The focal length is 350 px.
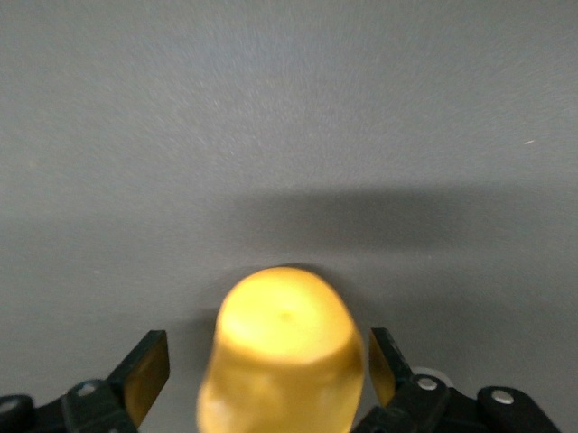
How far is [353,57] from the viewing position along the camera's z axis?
0.496 ft

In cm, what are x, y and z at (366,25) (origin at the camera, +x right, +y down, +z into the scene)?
(3.2, -8.4, 14.9)

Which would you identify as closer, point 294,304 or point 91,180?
point 294,304

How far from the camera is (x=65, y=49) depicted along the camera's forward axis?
15.8 cm

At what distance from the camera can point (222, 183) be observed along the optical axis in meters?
0.163

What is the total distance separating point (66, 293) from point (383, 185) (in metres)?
0.166

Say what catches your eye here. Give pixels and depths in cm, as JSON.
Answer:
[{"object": "potato", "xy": [284, 347], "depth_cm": 13.8}]

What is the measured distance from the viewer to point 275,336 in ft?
0.459

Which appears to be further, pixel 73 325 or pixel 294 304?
pixel 73 325

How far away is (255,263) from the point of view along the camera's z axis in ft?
0.553

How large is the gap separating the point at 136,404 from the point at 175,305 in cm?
5.8

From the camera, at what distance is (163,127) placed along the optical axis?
16.1 centimetres

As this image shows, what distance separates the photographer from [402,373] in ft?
0.378

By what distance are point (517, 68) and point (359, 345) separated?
139mm

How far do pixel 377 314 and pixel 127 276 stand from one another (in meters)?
0.124

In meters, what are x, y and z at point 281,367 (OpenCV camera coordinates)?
(-0.004, 0.057, 0.136)

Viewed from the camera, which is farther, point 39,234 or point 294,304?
point 39,234

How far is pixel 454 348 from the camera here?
17.0 centimetres
